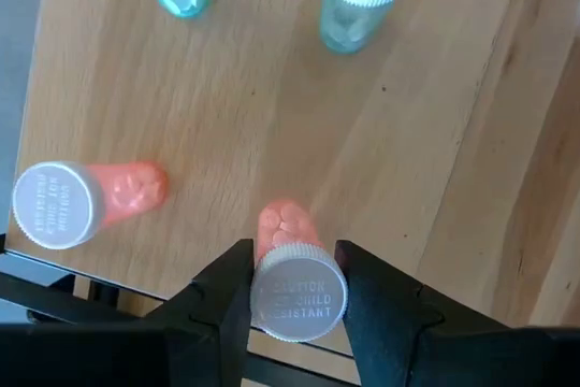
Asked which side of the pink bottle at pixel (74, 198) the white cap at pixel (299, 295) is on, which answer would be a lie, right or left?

left

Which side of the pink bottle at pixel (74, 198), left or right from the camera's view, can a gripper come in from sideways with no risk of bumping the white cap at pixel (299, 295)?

left

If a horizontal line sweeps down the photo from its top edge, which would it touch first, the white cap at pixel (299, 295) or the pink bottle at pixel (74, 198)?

the pink bottle

